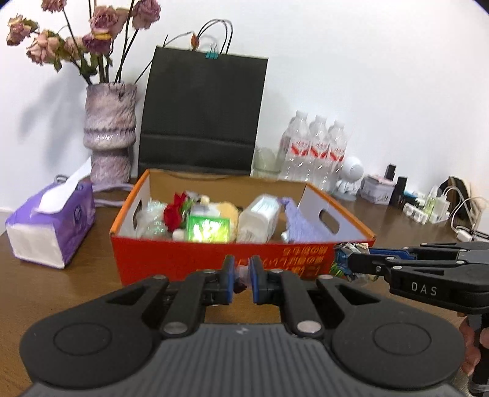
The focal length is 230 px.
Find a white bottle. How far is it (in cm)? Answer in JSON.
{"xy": [296, 140], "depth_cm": 56.3}
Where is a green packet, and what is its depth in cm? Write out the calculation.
Pixel: (202, 229)
Edge pixels: (186, 227), (229, 230)
Apparent span = sqrt((229 - 186)^2 + (230 - 227)^2) = 43 px
Real span ≈ 4.7 cm
Depth = focal length * real span / apparent span = 230 * 4.7 / 43 = 25.1 cm
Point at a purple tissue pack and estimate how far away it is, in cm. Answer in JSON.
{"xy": [70, 223], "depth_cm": 23.1}
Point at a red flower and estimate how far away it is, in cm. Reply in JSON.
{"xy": [172, 216], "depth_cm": 26.4}
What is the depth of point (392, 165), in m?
0.705
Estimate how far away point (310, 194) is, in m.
0.443
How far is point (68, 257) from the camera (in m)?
0.220
